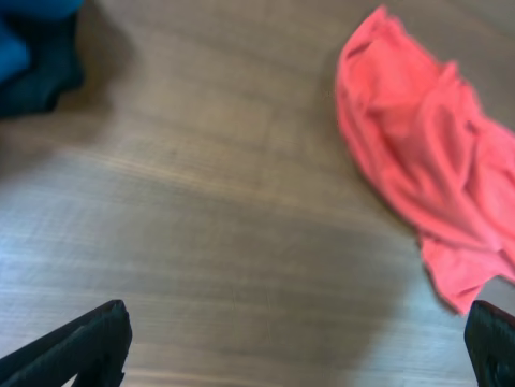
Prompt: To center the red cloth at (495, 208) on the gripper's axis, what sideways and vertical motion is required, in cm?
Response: 22.2 to the right, then 11.5 down

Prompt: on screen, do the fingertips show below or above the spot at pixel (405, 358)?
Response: above

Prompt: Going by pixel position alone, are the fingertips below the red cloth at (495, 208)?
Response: yes

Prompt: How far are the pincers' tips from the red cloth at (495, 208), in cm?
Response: 37.4

